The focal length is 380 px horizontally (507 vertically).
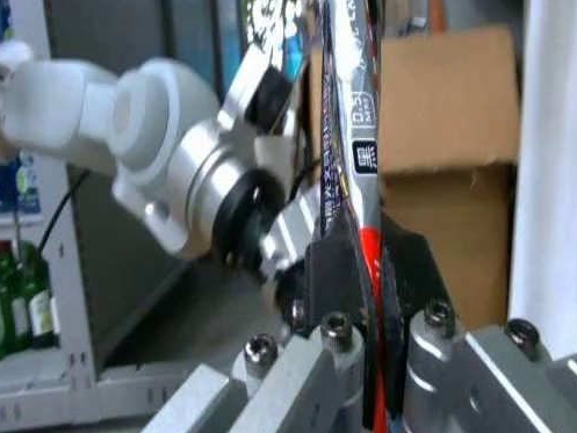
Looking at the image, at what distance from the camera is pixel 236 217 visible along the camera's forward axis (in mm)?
332

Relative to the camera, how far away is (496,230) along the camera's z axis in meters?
0.621

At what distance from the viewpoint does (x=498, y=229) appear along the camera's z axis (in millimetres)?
620

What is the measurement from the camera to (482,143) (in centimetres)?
55.6

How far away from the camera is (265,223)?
330 mm

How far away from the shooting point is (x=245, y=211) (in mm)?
332

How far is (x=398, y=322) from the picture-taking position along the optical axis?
0.093 metres

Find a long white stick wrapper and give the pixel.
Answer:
[345,84]
